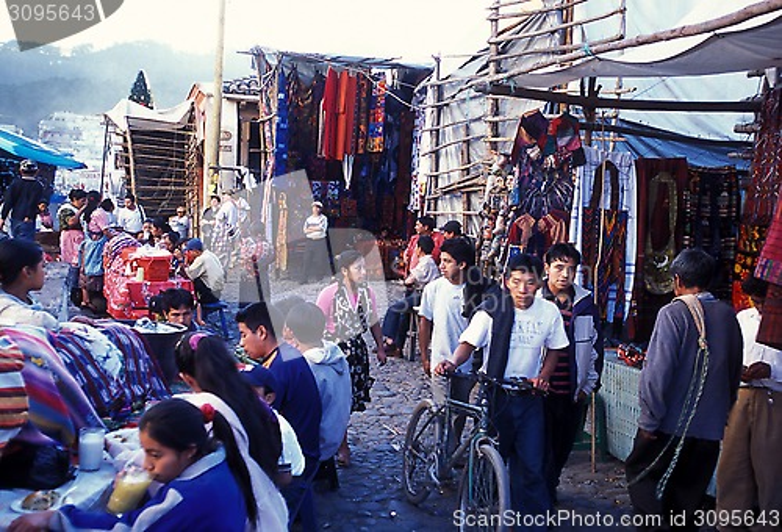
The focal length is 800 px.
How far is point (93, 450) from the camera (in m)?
3.143
